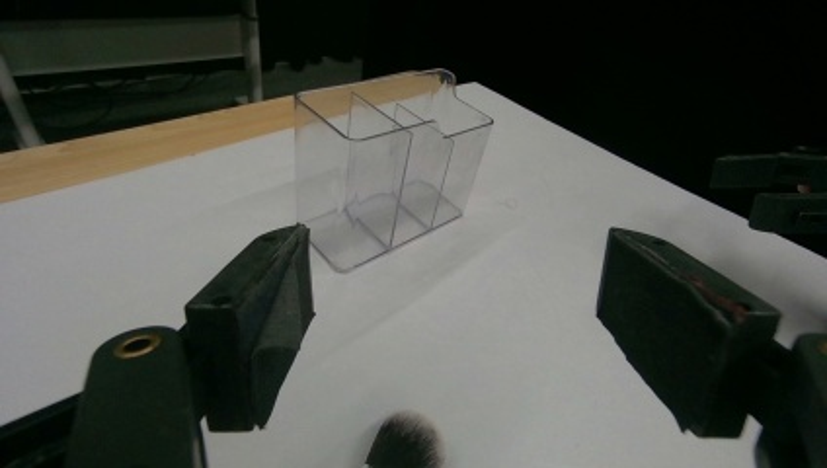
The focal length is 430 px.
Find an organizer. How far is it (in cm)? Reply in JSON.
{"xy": [391, 137], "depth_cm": 23.5}
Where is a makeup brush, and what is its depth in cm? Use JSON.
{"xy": [406, 447], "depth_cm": 18.5}
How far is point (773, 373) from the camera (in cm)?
6.2
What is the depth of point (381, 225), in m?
0.281
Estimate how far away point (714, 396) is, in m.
0.068
